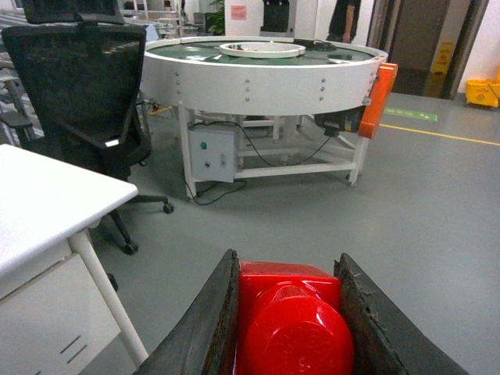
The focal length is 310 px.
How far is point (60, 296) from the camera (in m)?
0.686
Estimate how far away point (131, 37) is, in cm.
127.3
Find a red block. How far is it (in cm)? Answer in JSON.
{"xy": [291, 320], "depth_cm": 7.0}
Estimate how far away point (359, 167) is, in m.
2.235
